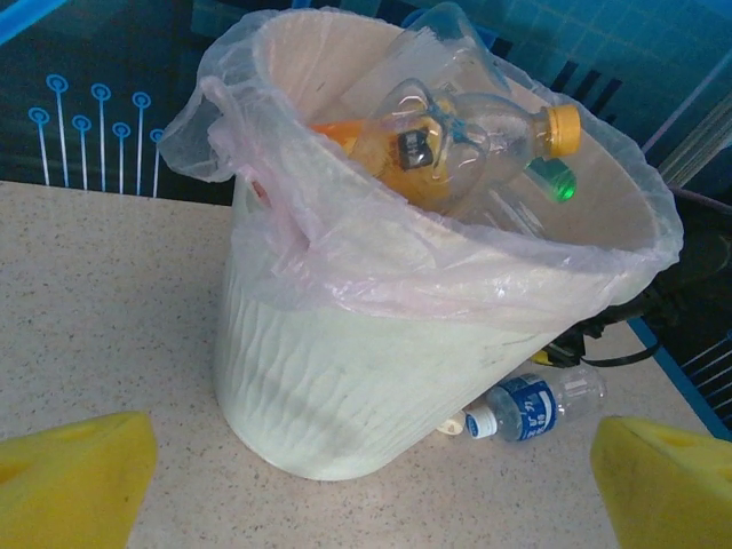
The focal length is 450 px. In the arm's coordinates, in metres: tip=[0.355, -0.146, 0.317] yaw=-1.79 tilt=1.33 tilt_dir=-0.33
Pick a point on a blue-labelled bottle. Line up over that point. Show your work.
Blue-labelled bottle: at (532, 406)
Where the gripper would land: below the picture
Gap right in the picture ≈ 0.277 m
Gap up in the picture ≈ 0.204 m
Picture right, in the arm's axes = (cos(yaw), sin(yaw)) = (cos(-1.79), sin(-1.79)) = (-0.217, -0.976)
Picture up, in the arm's axes = (-sin(yaw), cos(yaw)) = (0.976, -0.217)
Move = gap right × picture right + gap up × picture up = 0.277 × (-0.217, -0.976) + 0.204 × (0.976, -0.217) = (0.139, -0.315) m
New position = tip + move = (0.355, -0.146) + (0.139, -0.315) = (0.494, -0.461) m
Length of the move = √(0.139² + (-0.315)²) = 0.344 m
Lined up before moving (within 0.02 m)? 0.344 ≥ 0.02, so no
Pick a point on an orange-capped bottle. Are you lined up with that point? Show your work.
Orange-capped bottle: at (458, 140)
Where the gripper would land: below the picture
Gap right in the picture ≈ 0.056 m
Gap up in the picture ≈ 0.196 m
Picture right, in the arm's axes = (cos(yaw), sin(yaw)) = (cos(-1.79), sin(-1.79)) = (-0.217, -0.976)
Picture up, in the arm's axes = (-sin(yaw), cos(yaw)) = (0.976, -0.217)
Move = gap right × picture right + gap up × picture up = 0.056 × (-0.217, -0.976) + 0.196 × (0.976, -0.217) = (0.179, -0.097) m
New position = tip + move = (0.355, -0.146) + (0.179, -0.097) = (0.534, -0.243) m
Length of the move = √(0.179² + (-0.097)²) = 0.204 m
Lined up (within 0.02 m)? 0.204 ≥ 0.02, so no
